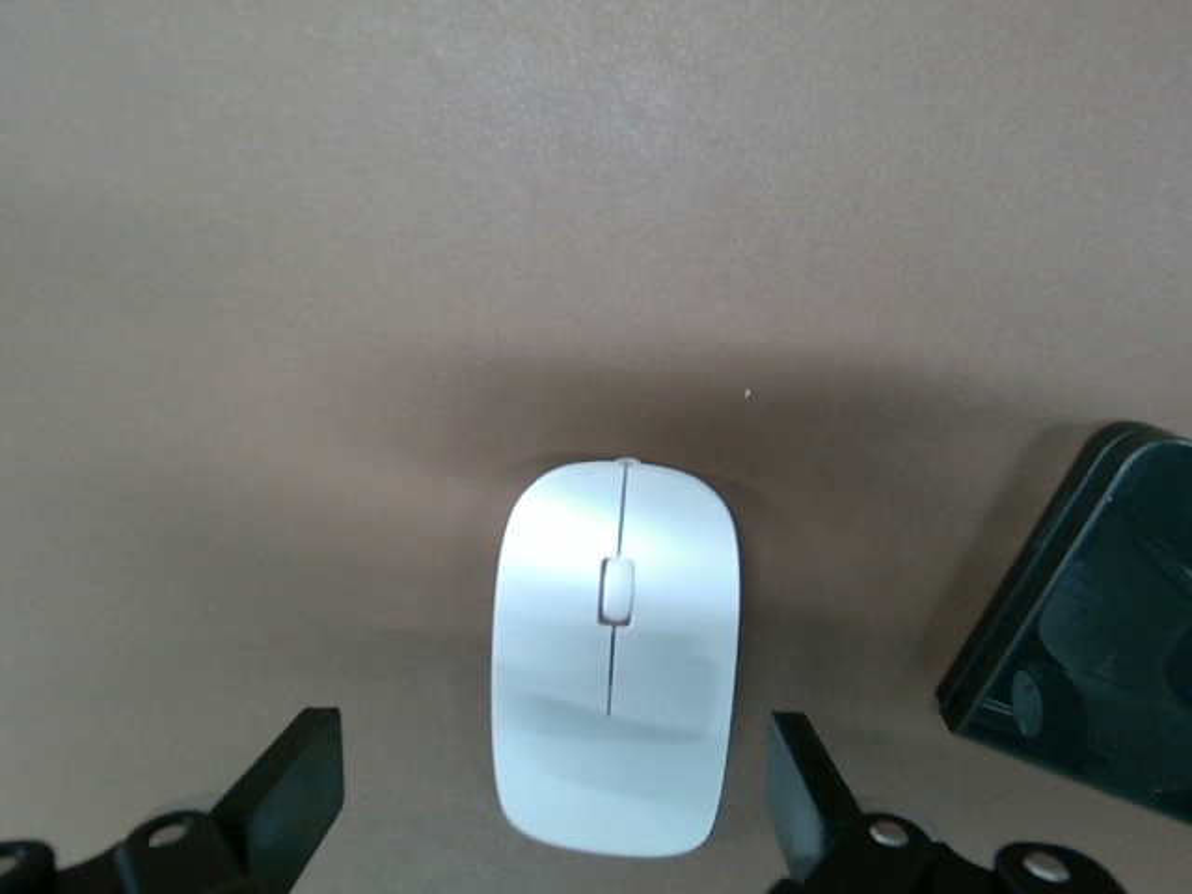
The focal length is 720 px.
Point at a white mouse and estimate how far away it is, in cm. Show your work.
Pixel: (619, 572)
Opposite edges: (492, 649), (733, 664)
Size in the image = √((733 − 492)² + (664 − 649)²) = 241 px
Real size ≈ 5.9 cm
Distance from the camera = focal length × real size ÷ size in the image = 720 × 5.9 ÷ 241 = 17.6 cm
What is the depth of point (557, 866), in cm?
21.9
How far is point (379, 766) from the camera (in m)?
0.213
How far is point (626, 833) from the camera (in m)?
0.196
